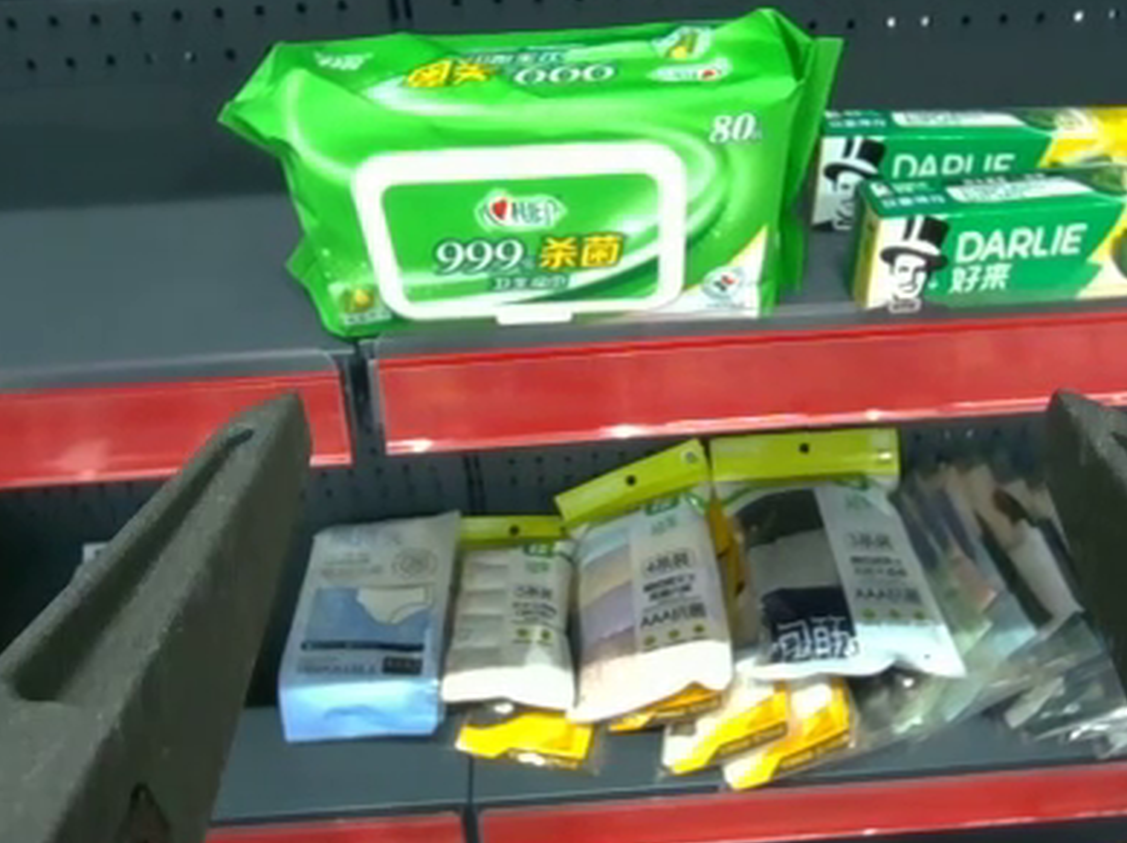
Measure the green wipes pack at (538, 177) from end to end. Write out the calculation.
Physical size ≈ 18.2 cm
Edge pixels: (293, 194), (810, 159)
Size in pixels = √((810 − 293)² + (194 − 159)²) = 518 px
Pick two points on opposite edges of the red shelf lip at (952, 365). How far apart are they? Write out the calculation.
Physical size ≈ 4.0 cm
Edge pixels: (949, 323), (956, 415)
Size in pixels = √((956 − 949)² + (415 − 323)²) = 92 px
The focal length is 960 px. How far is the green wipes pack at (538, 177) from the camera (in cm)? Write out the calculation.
Depth = focal length × physical size / size in pixels = 960 × 18.2 / 518 = 33.7 cm
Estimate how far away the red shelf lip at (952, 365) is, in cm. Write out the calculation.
Depth = focal length × physical size / size in pixels = 960 × 4.0 / 92 = 41.7 cm
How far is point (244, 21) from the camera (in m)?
0.571
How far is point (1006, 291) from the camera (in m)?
0.401
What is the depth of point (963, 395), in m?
0.407
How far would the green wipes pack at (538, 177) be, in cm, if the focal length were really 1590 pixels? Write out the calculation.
Depth = focal length × physical size / size in pixels = 1590 × 18.2 / 518 = 55.9 cm
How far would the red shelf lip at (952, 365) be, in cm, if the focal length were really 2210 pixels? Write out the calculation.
Depth = focal length × physical size / size in pixels = 2210 × 4.0 / 92 = 96.1 cm
